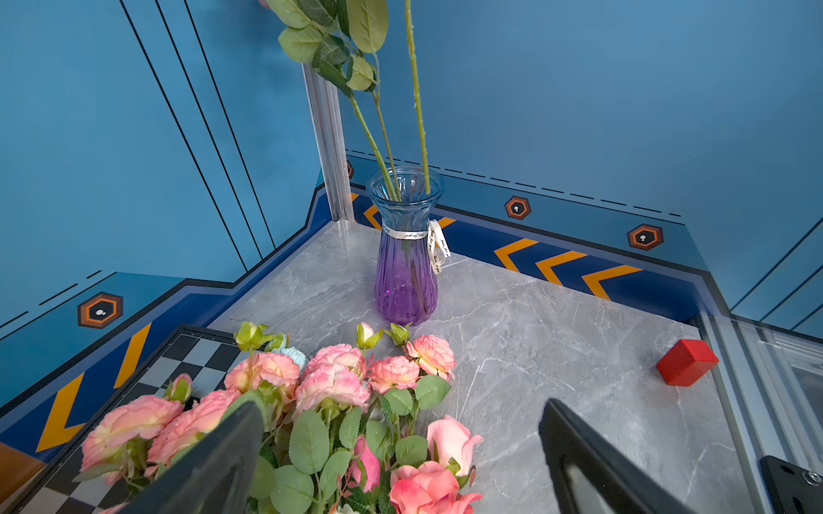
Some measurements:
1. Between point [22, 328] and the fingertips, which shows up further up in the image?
Point [22, 328] is further up in the image.
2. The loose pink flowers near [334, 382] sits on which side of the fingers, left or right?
Left.
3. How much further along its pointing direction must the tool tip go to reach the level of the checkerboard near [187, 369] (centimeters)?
Roughly 21.7 centimeters.
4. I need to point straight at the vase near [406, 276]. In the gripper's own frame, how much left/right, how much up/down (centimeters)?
The alignment correction needed for the vase near [406, 276] in the gripper's own frame is 0.5 centimeters right and 13.1 centimeters down.
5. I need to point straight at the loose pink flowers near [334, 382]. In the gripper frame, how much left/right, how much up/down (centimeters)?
Shift 6.8 centimeters left and 14.9 centimeters down.
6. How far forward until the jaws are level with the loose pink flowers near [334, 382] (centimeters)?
Something like 13.8 centimeters.
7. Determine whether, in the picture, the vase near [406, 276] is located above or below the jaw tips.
In the picture, the vase near [406, 276] is above the jaw tips.
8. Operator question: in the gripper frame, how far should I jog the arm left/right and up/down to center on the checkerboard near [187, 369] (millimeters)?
The gripper should go 289 millimeters left and 218 millimeters down.
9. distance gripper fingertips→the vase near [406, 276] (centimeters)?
32.3 centimeters, roughly.
